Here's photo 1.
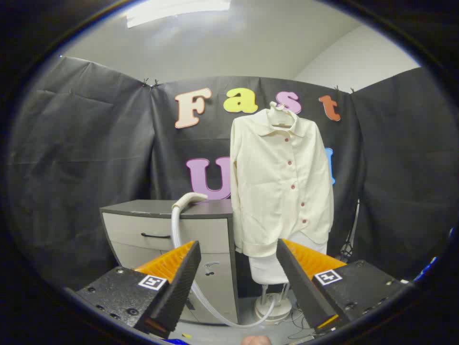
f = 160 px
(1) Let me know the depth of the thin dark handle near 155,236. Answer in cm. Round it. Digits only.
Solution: 45
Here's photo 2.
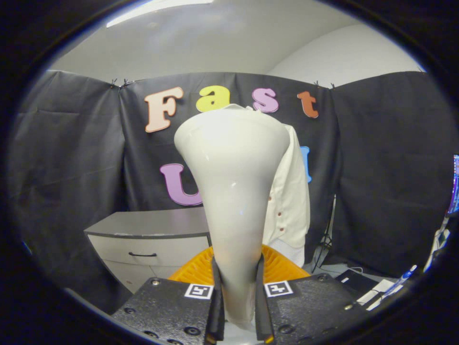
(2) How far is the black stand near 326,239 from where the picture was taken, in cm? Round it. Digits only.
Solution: 120
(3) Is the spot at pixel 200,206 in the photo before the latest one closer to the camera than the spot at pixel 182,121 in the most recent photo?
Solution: yes
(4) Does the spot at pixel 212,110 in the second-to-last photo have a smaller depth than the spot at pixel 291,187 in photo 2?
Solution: no
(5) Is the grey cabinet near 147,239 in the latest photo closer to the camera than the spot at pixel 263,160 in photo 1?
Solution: yes
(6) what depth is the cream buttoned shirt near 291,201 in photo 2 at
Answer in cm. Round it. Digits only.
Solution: 59
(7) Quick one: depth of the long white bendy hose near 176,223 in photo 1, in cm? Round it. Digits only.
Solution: 42
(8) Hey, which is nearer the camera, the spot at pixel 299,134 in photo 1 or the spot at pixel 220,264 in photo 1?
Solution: spot at pixel 220,264 in photo 1
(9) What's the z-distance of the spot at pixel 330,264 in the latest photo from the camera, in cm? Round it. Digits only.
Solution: 107
